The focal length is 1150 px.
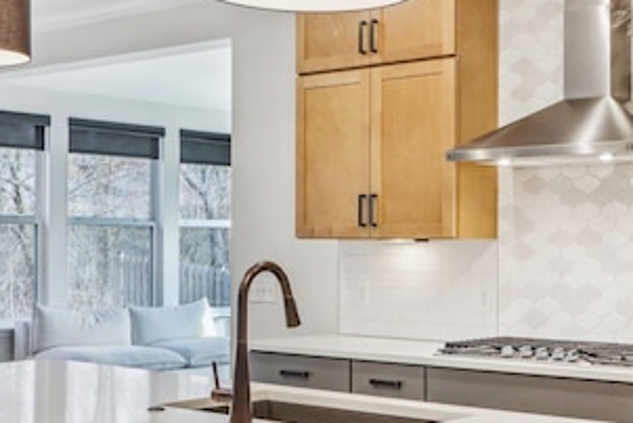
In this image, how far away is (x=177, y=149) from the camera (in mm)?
10186

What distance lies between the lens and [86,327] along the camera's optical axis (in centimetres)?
883

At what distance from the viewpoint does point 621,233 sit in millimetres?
4527

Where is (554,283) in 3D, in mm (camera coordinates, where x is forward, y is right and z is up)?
(4734, 985, -299)

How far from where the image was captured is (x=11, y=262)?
908cm

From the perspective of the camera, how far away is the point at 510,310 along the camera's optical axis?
4886mm

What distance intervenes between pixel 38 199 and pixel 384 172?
4.95 metres

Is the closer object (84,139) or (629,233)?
(629,233)

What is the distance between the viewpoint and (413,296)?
5.26 m

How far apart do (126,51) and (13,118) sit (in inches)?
105

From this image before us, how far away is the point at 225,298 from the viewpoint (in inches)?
431

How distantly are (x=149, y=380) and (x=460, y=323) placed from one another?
197 cm

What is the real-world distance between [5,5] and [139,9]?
11.3ft

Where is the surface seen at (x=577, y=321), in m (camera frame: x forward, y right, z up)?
(4.66, 1.06, -0.45)

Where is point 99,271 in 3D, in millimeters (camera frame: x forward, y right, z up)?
(9637, -1794, -497)

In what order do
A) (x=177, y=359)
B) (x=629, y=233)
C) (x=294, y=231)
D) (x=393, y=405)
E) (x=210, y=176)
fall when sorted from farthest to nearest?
(x=210, y=176) → (x=177, y=359) → (x=294, y=231) → (x=629, y=233) → (x=393, y=405)

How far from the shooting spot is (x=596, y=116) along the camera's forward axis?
4240 millimetres

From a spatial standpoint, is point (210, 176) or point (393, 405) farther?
point (210, 176)

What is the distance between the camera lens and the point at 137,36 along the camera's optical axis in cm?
660

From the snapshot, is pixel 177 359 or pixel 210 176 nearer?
pixel 177 359

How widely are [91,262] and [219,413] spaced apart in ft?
22.8

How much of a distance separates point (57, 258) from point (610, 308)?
18.6 feet

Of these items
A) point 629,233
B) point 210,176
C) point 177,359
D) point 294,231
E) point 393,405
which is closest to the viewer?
point 393,405
